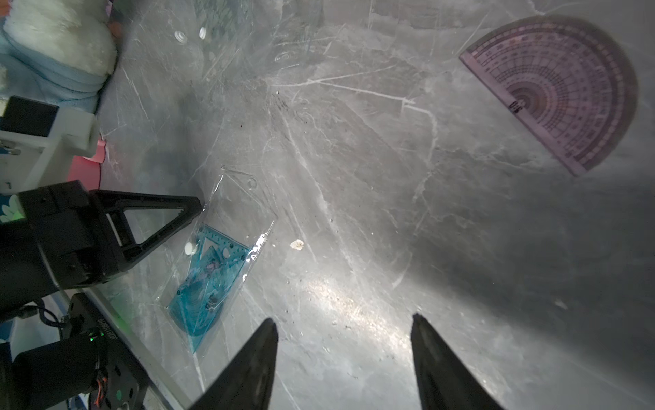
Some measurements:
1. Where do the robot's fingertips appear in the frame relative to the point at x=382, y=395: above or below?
above
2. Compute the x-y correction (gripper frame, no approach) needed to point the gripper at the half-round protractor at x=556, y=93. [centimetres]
right 12.8, up 8.0
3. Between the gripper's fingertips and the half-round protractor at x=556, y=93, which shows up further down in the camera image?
the gripper's fingertips
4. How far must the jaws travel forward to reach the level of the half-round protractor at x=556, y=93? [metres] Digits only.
0.086
